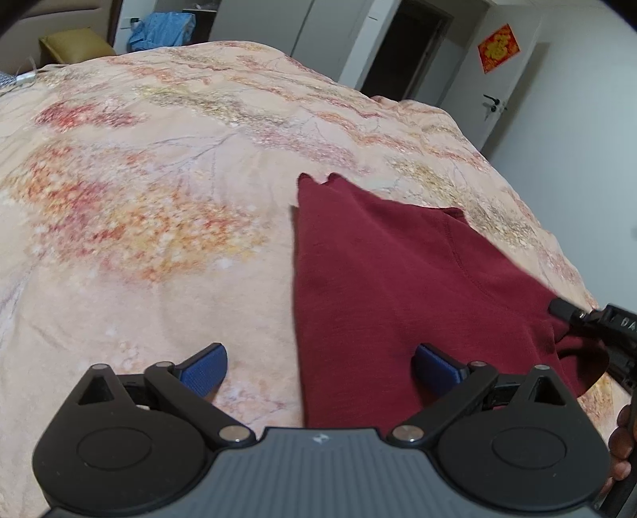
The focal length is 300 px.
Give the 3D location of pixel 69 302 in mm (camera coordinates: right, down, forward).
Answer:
(-146, 15, 124)

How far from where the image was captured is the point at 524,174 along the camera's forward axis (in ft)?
5.75

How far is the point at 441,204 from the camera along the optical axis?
1.359ft

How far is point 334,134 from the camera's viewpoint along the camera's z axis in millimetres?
501

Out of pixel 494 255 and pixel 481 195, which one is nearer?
pixel 494 255

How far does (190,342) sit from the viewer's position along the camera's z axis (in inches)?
5.70

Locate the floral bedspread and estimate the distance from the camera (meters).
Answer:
[151,207], 0.205 meters

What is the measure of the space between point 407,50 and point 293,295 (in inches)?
173.81

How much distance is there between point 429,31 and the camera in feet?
9.42

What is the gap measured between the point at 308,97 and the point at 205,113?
48.2cm

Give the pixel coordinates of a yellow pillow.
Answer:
[73,48]

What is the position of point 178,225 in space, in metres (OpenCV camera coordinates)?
(-0.108, -0.038, 0.202)

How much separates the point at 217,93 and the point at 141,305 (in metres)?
0.53

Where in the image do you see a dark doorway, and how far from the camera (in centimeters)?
(402, 48), 305.3 centimeters

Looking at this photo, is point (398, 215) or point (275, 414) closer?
point (275, 414)

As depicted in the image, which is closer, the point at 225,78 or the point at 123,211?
the point at 123,211

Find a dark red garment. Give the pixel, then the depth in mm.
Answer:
(390, 287), 175 mm

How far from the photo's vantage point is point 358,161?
1.416 ft

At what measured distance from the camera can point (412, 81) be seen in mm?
3386

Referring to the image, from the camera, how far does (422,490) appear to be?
41 millimetres

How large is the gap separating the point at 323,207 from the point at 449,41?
4.27 metres

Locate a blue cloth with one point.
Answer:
(163,29)
